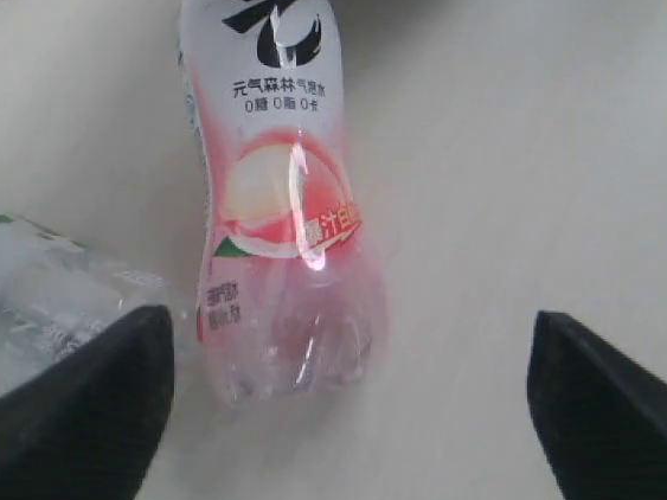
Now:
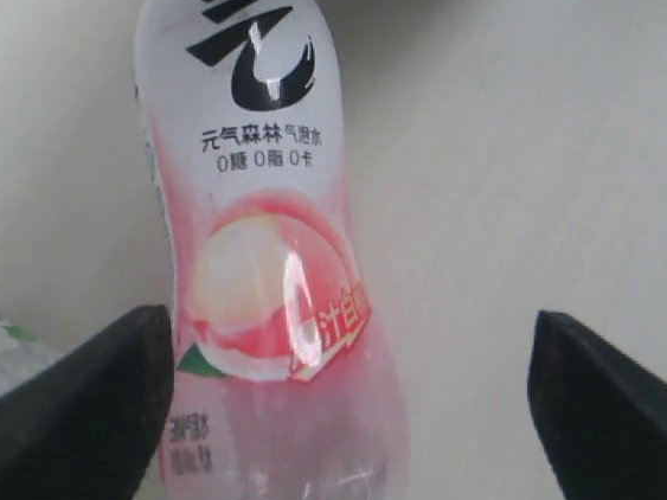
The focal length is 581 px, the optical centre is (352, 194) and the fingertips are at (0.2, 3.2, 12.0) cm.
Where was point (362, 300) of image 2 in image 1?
[354, 212]
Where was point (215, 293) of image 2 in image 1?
[242, 200]
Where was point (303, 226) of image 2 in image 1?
[311, 155]
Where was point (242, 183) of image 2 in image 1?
[264, 120]
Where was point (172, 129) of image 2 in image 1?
[210, 81]
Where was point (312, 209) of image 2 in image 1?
[318, 143]
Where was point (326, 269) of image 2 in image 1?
[327, 187]
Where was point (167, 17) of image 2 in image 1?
out of view
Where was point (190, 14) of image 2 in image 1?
out of view
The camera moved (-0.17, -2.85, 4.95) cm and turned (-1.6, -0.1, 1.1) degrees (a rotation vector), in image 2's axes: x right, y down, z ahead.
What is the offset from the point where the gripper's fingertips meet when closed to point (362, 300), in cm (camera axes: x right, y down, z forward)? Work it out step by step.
Same point in image 1: (354, 212)
Lens distortion: small
With the camera's turn undone = (354, 212) rotated by (1.6, 0.1, -1.1) degrees = (355, 196)
Shift in y = 196 - 300 = -104 px
Pixels from centre = 196 - 194 = 2 px
Depth = (focal length * move down - pixels from centre * move ahead) / shift = (581 * (-2.85) - 2 * 4.95) / (-104) = (-1655.85 - 9.9) / (-104) = -1665.75 / (-104) = 16.0 cm
Right of the camera = (x - centre x) * depth / focal length = (362 - 352) * 16.0 / 581 = 0.3 cm
Down from the camera = (y - centre y) * depth / focal length = (300 - 194) * 16.0 / 581 = 2.9 cm
Offset = (right, down, depth) - fingertips = (0.3, 2.9, 16.0) - (0.2, 3.2, 12.0) = (0.1, -0.3, 4.0) cm
Between the fingers? no
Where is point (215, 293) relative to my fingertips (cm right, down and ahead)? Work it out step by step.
Same point in image 1: (242, 200)
Lens distortion: small
With the camera's turn undone = (242, 200) rotated by (1.6, 0.1, -1.1) degrees = (243, 186)
Shift in y = 186 - 293 = -107 px
Pixels from centre = 186 - 194 = -8 px
Depth = (focal length * move down - pixels from centre * move ahead) / shift = (581 * (-2.85) - (-8) * 4.95) / (-107) = (-1655.85 - (-39.6)) / (-107) = -1616.25 / (-107) = 15.1 cm
Right of the camera = (x - centre x) * depth / focal length = (215 - 352) * 15.1 / 581 = -3.6 cm
Down from the camera = (y - centre y) * depth / focal length = (293 - 194) * 15.1 / 581 = 2.6 cm
Offset = (right, down, depth) - fingertips = (-3.6, 2.6, 15.1) - (0.2, 3.2, 12.0) = (-3.8, -0.6, 3.1) cm
Between the fingers? no
